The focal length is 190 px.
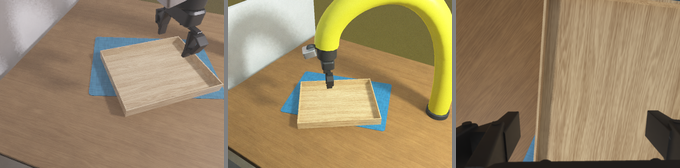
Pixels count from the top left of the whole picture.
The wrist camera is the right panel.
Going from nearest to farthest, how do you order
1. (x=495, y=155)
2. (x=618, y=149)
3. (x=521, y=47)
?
1. (x=495, y=155)
2. (x=521, y=47)
3. (x=618, y=149)

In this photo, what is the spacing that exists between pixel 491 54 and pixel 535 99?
0.324 ft

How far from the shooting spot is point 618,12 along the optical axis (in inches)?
11.05

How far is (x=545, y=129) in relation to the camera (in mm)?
323

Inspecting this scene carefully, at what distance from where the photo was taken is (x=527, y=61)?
0.990 feet

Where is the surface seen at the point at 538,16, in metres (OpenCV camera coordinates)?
(-0.045, -0.103, 0.287)

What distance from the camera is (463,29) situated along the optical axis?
0.291m

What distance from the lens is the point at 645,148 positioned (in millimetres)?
332

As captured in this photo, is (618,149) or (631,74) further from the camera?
(618,149)

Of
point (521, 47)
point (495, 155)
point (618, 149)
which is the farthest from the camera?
point (618, 149)

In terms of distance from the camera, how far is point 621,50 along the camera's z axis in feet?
0.962

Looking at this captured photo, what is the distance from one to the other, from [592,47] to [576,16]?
0.053 m

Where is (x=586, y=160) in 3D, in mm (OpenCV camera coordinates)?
(34, 140, 337)

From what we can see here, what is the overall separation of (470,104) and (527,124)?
0.102 meters

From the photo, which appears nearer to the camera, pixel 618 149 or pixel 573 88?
pixel 573 88

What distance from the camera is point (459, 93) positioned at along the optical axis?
31.3 cm

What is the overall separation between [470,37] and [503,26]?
5.4 cm

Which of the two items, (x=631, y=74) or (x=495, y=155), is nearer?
(x=495, y=155)

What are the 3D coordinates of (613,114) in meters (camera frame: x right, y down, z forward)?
(0.077, 0.052, 0.317)

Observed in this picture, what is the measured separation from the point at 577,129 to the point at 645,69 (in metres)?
0.151

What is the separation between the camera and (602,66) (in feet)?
0.980

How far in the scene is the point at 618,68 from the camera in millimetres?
299

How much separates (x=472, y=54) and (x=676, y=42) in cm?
32.3
